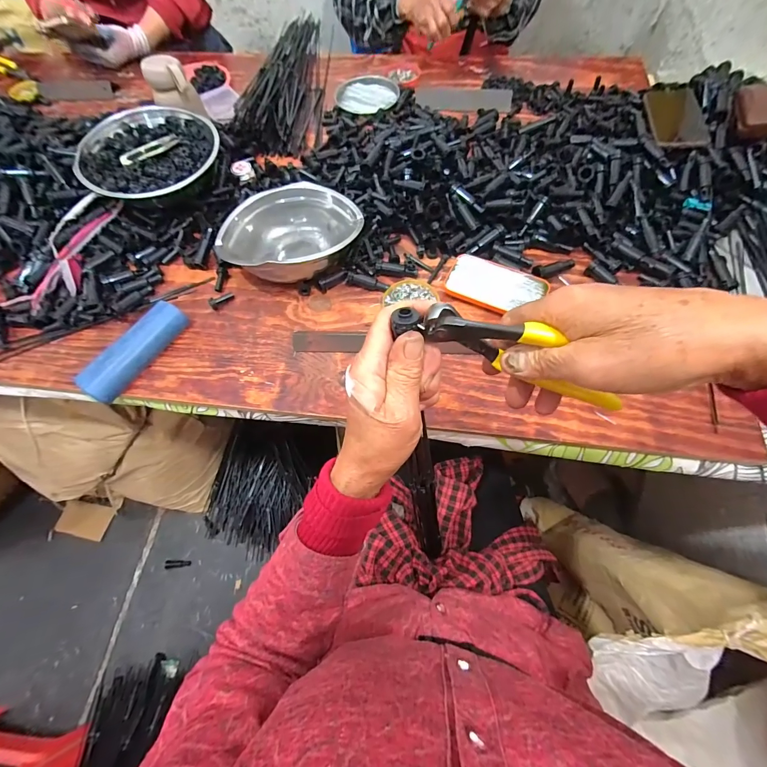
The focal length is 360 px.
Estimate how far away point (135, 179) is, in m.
0.587
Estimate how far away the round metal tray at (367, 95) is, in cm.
78.4
